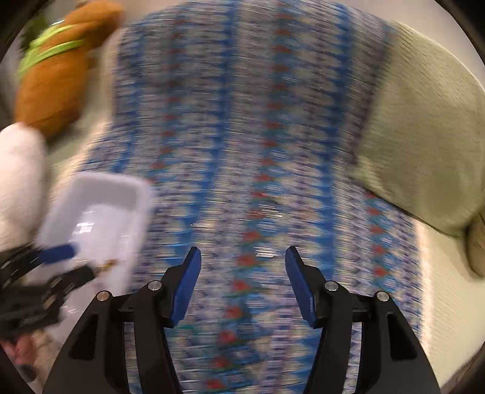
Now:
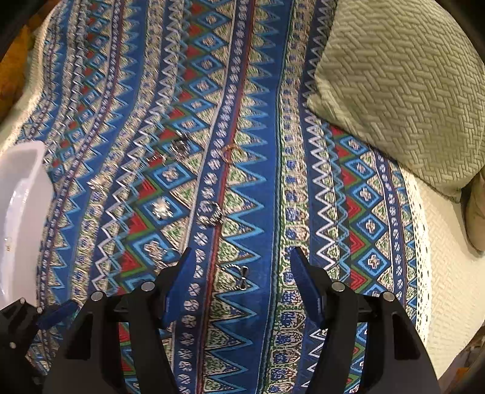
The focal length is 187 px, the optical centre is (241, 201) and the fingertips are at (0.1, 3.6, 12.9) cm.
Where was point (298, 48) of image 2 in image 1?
[346, 129]
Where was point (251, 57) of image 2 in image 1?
[312, 133]
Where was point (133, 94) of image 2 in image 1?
[219, 151]
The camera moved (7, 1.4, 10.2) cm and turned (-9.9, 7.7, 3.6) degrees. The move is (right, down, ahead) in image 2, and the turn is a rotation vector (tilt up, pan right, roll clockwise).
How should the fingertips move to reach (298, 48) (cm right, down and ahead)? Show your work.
In image 1: (346, 129)
Lens distortion: too large to triangulate
Estimated depth: about 18.3 cm
Right of the camera: about 7.8 cm
Down from the camera: about -20.9 cm
From the fingertips = (right, down, depth) - fingertips = (7.8, -20.9, 18.3) - (0.1, 3.6, 12.9) = (7.7, -24.5, 5.4) cm
Between the fingers? no
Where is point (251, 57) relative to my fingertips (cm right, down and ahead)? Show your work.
In image 1: (312, 133)
Lens distortion: too large to triangulate
Estimated depth: about 19.9 cm
Right of the camera: about 1.4 cm
Down from the camera: about -19.7 cm
From the fingertips = (right, down, depth) - fingertips = (1.4, -19.7, 19.9) - (0.1, 3.6, 12.9) = (1.3, -23.3, 7.0) cm
Between the fingers? no
